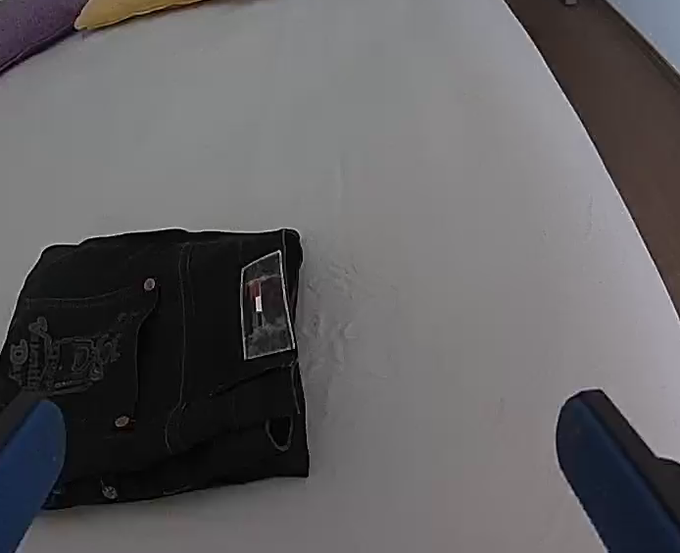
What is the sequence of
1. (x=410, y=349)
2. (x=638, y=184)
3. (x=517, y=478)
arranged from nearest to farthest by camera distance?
(x=517, y=478), (x=410, y=349), (x=638, y=184)

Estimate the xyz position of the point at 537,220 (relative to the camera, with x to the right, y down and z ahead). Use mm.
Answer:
(164, -44, 480)

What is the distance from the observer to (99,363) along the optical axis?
419mm

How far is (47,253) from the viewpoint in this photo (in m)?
0.510

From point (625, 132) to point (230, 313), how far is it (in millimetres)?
1472

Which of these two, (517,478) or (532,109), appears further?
(532,109)

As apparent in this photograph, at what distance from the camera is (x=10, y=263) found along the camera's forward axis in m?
0.573

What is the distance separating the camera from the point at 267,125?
66.8 centimetres

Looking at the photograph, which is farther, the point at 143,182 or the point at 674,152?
the point at 674,152

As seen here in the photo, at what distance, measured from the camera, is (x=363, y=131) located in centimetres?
62.0

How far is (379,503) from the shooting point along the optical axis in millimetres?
338

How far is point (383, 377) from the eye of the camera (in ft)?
1.318

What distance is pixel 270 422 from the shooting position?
35.2 centimetres

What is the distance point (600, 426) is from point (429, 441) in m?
0.273

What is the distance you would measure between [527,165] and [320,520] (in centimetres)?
36.5

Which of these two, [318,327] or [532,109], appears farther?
[532,109]

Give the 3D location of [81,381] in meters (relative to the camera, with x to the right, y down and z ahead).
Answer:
(-0.187, 0.080, 0.407)

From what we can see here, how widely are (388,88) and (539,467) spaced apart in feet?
1.587

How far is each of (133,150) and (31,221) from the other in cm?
15.1

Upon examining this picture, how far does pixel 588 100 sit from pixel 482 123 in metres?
1.287

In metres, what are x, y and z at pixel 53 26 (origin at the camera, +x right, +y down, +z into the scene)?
(-0.587, -0.504, 1.058)

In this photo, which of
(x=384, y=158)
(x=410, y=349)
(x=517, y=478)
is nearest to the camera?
(x=517, y=478)

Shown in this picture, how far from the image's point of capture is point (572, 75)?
1.773 m
